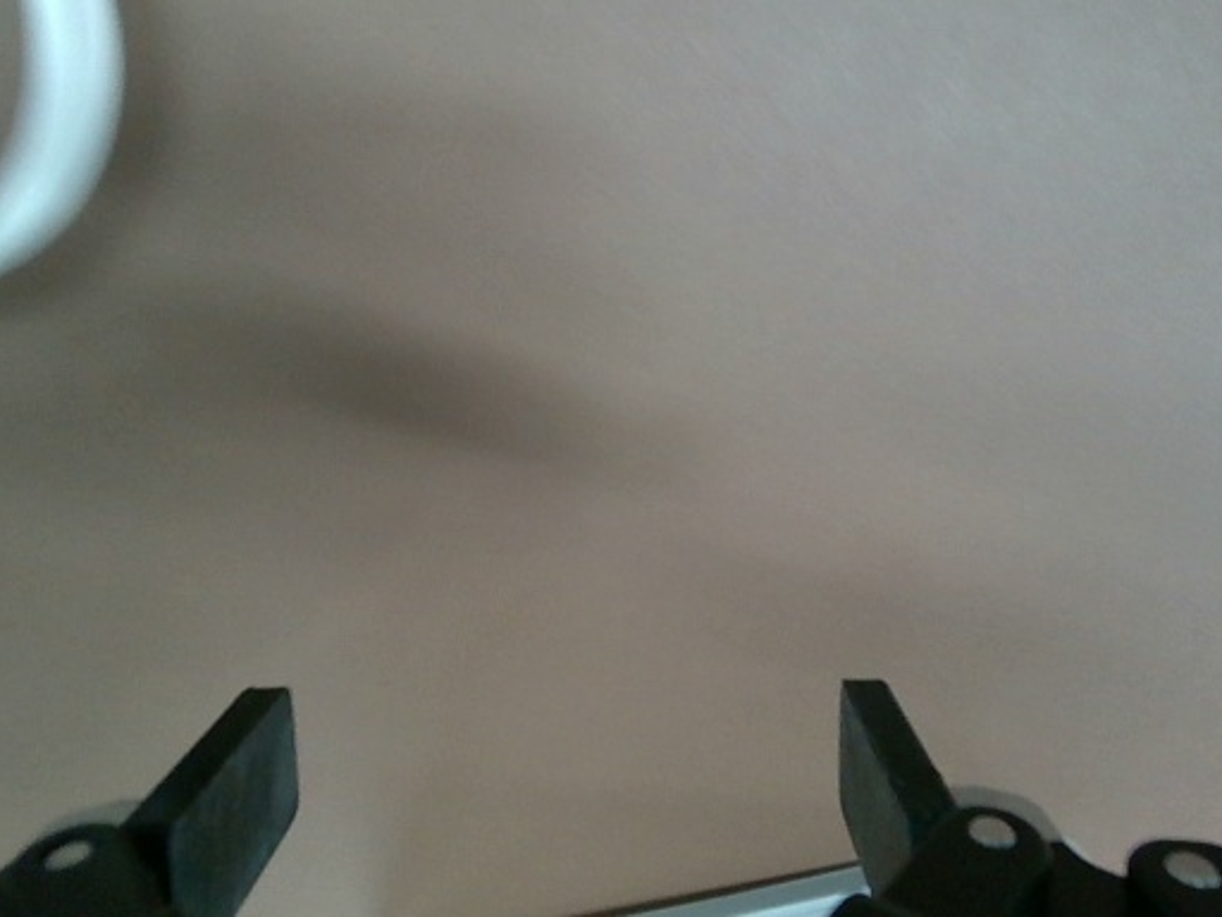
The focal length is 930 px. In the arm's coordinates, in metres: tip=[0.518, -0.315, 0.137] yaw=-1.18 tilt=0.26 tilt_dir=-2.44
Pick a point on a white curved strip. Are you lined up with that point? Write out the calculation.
White curved strip: at (46, 170)
Going straight down, the gripper lands at: (560, 401)
Error right in the picture ≈ -0.133 m
Error up in the picture ≈ 0.081 m
Picture right, in the arm's axes = (cos(yaw), sin(yaw)) = (cos(-1.18), sin(-1.18)) = (0.381, -0.925)
Picture up, in the arm's axes = (-sin(yaw), cos(yaw)) = (0.925, 0.381)
Move = error right * picture right + error up * picture up = -0.133 * (0.381, -0.925) + 0.081 * (0.925, 0.381) = (0.024, 0.154) m
New position = tip + move = (0.518, -0.315) + (0.024, 0.154) = (0.542, -0.161) m
Distance to move = sqrt(0.024^2 + 0.154^2) = 0.156 m
Lined up (within 0.02 m)? 0.156 >= 0.02, so no
